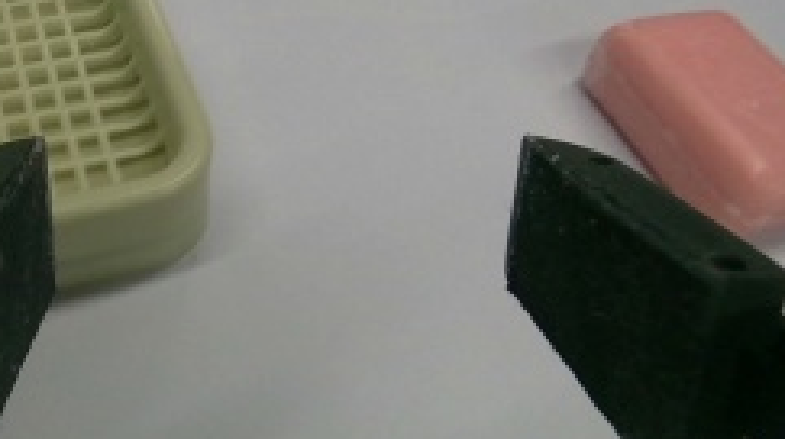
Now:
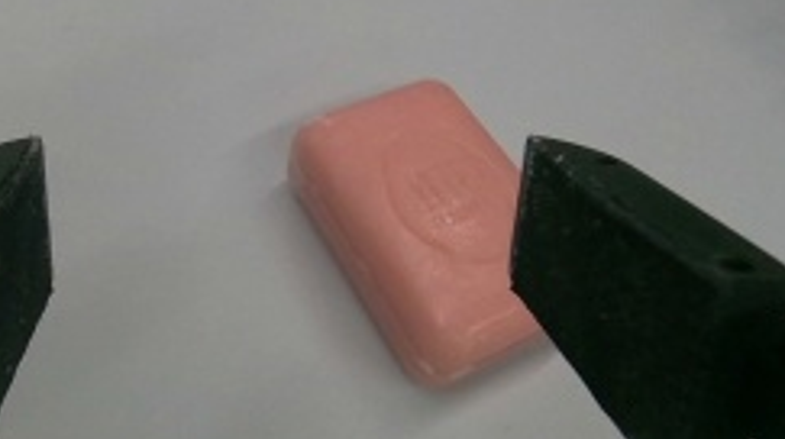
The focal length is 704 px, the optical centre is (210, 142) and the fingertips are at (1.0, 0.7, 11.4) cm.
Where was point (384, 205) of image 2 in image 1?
[694, 88]
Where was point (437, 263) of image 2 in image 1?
[747, 132]
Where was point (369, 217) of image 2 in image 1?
[682, 95]
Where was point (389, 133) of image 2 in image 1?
[688, 42]
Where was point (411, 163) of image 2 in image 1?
[710, 65]
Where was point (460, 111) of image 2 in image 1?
[746, 36]
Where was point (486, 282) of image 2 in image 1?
out of view
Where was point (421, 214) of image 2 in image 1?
[727, 99]
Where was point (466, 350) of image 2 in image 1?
[776, 197]
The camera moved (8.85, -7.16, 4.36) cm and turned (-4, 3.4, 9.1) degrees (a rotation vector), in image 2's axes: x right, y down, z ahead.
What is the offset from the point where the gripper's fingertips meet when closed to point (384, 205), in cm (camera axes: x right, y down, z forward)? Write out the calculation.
Match in image 1: (694, 88)
Lens distortion: small
Corrected for the turn = (694, 88) rotated by (4, -3.4, -9.1) degrees = (622, -30)
Shift in x = 622 − 384 = 238 px
Pixels from centre = 622 − 210 = 412 px
Depth = (focal length × move right − pixels from centre × move ahead) ÷ shift = (704 × 8.85 − 412 × 4.36) ÷ 238 = (6230.4 − 1796.32) ÷ 238 = 4434.08 ÷ 238 = 18.6 cm
Right of the camera = (x − centre x) × depth ÷ focal length = (384 − 210) × 18.6 ÷ 704 = 4.6 cm
Down from the camera = (y − centre y) × depth ÷ focal length = (205 − 142) × 18.6 ÷ 704 = 1.7 cm
From the fingertips = (right, down, depth) − fingertips = (4.6, 1.7, 18.6) − (1.0, 0.7, 11.4) = (3.6, 1.0, 7.2) cm
Between the fingers? no
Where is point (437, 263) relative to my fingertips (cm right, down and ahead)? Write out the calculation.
Match in image 1: (747, 132)
Lens distortion: small
Corrected for the turn = (747, 132) rotated by (4, -3.4, -9.1) degrees = (676, 6)
Shift in y = 6 − 263 = -257 px
Pixels from centre = 6 − 142 = -136 px
Depth = (focal length × move down − pixels from centre × move ahead) ÷ shift = (704 × (-7.16) − (-136) × 4.36) ÷ (-257) = (-5040.64 − (-592.96)) ÷ (-257) = -4447.68 ÷ (-257) = 17.3 cm
Right of the camera = (x − centre x) × depth ÷ focal length = (437 − 210) × 17.3 ÷ 704 = 5.6 cm
Down from the camera = (y − centre y) × depth ÷ focal length = (263 − 142) × 17.3 ÷ 704 = 3.0 cm
From the fingertips = (right, down, depth) − fingertips = (5.6, 3.0, 17.3) − (1.0, 0.7, 11.4) = (4.6, 2.3, 5.9) cm
Between the fingers? no
